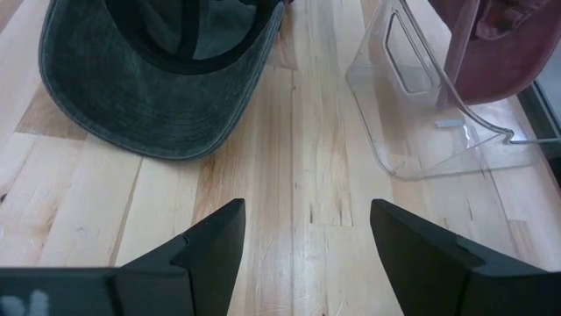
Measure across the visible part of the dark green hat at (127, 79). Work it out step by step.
Actual size ≈ 14.3 cm
Opposite edges: (42, 79), (258, 79)
Size in the image = 258 − 42 = 216 px
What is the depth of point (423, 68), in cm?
20.7
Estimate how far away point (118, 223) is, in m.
0.20
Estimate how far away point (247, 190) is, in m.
0.23
